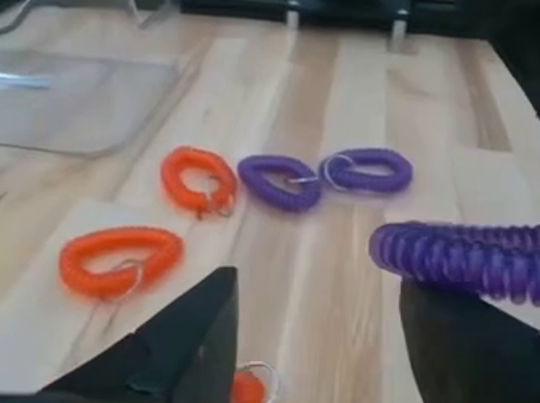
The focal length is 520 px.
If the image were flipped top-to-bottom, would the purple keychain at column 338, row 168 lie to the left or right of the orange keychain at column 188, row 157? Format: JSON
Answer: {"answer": "right"}
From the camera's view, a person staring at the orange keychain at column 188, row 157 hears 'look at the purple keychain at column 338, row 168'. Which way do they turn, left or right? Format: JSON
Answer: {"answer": "right"}
